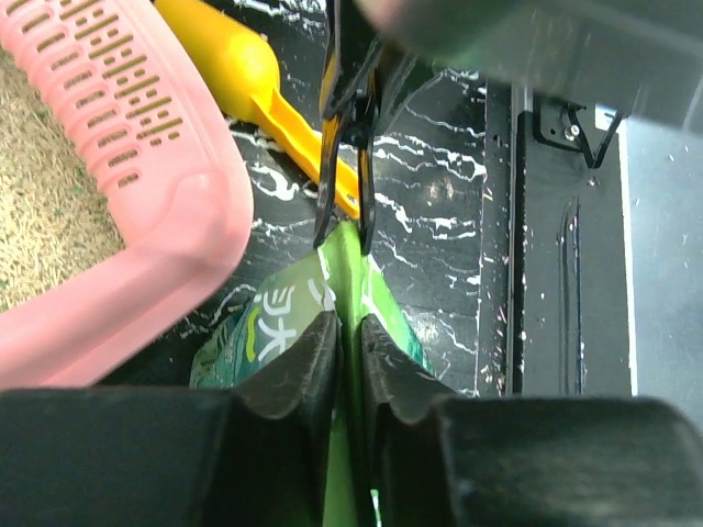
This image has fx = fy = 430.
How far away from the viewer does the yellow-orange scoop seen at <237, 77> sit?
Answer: 30.2 cm
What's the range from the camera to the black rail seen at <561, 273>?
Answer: 39.7 cm
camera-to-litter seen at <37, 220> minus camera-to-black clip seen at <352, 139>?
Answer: 10.5 cm
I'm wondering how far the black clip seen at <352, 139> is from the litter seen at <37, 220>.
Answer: 22.2 cm
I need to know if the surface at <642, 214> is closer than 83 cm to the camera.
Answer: yes
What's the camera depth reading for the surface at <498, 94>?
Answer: 43.4 cm
